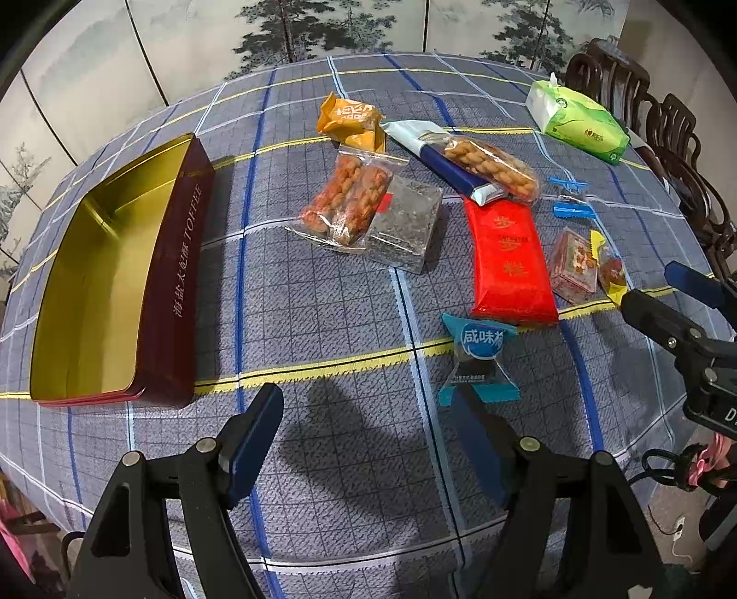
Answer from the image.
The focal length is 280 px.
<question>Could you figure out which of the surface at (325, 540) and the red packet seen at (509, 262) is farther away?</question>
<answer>The red packet seen at (509, 262)</answer>
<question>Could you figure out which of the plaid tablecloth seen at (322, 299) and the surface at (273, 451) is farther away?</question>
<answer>The plaid tablecloth seen at (322, 299)</answer>
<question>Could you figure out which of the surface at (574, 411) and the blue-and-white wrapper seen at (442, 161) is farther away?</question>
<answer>The blue-and-white wrapper seen at (442, 161)</answer>
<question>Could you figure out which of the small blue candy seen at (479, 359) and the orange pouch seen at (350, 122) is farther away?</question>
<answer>The orange pouch</answer>
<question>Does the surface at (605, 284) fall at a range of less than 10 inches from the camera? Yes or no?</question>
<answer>Yes</answer>
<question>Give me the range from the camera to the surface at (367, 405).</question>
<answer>5.7 inches</answer>
